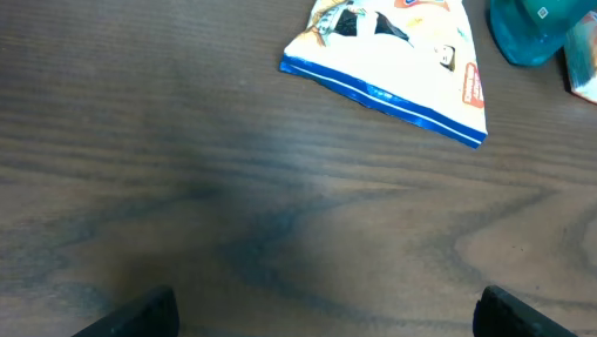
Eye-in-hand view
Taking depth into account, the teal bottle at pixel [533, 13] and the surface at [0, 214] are 0.338 meters apart.
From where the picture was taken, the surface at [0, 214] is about 0.172 meters away.
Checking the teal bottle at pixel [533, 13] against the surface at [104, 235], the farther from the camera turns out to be the teal bottle at pixel [533, 13].
